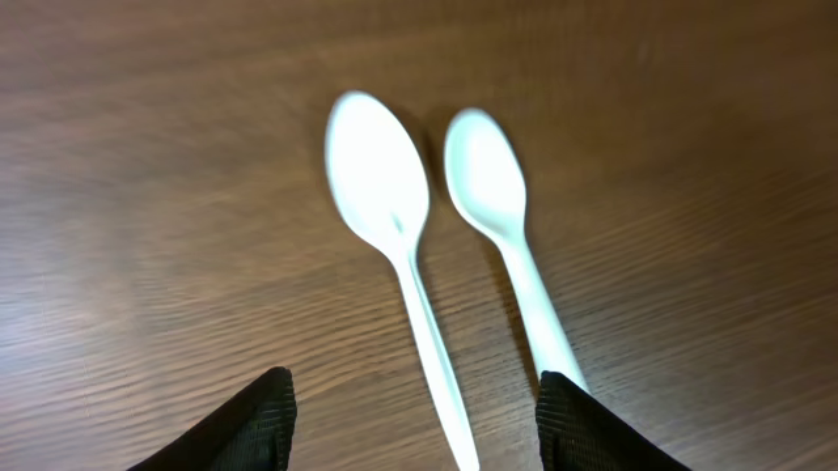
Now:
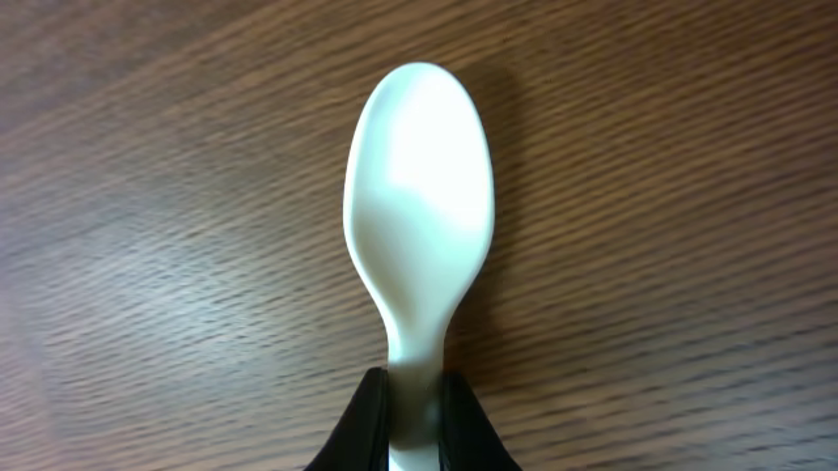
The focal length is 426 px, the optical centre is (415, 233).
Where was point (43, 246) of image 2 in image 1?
[141, 177]
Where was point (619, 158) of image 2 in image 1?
[547, 158]
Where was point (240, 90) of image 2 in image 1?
[334, 85]
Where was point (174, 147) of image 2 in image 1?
[278, 114]
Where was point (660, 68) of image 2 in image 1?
[566, 117]
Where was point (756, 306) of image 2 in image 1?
[598, 232]
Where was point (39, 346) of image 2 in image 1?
[130, 259]
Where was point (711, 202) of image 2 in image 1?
[583, 183]
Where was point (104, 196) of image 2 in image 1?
[209, 143]
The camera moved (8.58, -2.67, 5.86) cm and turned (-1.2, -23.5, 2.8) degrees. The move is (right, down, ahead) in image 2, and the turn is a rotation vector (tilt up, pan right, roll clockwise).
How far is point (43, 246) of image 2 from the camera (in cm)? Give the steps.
Same point in image 1: (141, 177)
Lens distortion: small
With the camera's turn undone = (141, 177) rotated by (1.2, 23.5, -2.8) degrees = (343, 184)
Disparity in x = 343 − 43 = 300 px
Pixels from centre = 343 − 415 = -72 px
Depth = (focal length × move right − pixels from centre × move ahead) / disparity = (426 × 8.58 − (-72) × 5.86) / 300 = (3655.08 − (-421.92)) / 300 = 4077 / 300 = 13.6 cm
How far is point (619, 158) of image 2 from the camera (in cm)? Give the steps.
Same point in image 1: (547, 158)
Lens distortion: small
With the camera's turn undone = (547, 158) rotated by (1.2, 23.5, -2.8) degrees = (777, 115)
Disparity in x = 777 − 619 = 158 px
Pixels from centre = 777 − 415 = 362 px
Depth = (focal length × move right − pixels from centre × move ahead) / disparity = (426 × 8.58 − 362 × 5.86) / 158 = (3655.08 − 2121.32) / 158 = 1533.76 / 158 = 9.7 cm
